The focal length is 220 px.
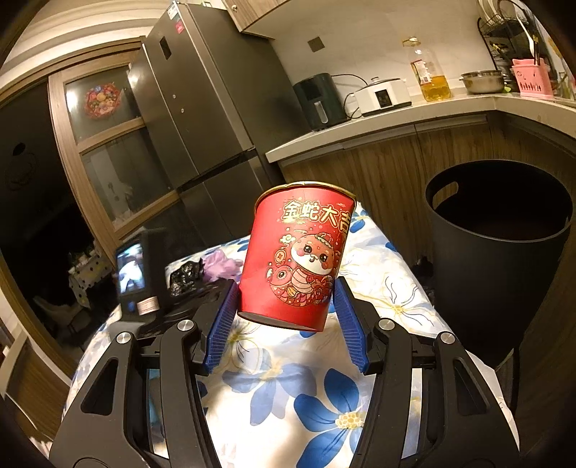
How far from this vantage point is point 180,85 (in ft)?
2.607

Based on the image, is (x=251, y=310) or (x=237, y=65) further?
(x=237, y=65)

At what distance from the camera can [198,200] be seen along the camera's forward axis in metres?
1.212

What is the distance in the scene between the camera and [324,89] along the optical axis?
97.4 centimetres

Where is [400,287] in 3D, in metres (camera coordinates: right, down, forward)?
(0.141, 0.072, 0.236)

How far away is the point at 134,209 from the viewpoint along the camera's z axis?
1163 millimetres

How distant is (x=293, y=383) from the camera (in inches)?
6.75

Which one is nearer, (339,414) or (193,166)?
(339,414)

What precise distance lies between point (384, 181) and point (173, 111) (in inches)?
41.93

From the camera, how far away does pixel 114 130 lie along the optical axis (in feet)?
3.191

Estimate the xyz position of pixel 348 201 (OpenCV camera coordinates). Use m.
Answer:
(0.039, -0.017, 0.130)

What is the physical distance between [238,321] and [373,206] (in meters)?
0.753

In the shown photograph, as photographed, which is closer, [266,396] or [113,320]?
[266,396]

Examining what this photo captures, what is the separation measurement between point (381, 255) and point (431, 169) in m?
0.580

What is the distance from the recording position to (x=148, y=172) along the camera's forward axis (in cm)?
125.8

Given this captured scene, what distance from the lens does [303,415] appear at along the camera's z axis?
138 millimetres

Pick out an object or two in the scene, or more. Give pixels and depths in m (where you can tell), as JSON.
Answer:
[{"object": "black bin", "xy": [500, 252]}, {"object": "crushable red paper cup", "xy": [299, 256], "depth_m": 0.114}]

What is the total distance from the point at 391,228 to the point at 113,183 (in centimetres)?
156.2
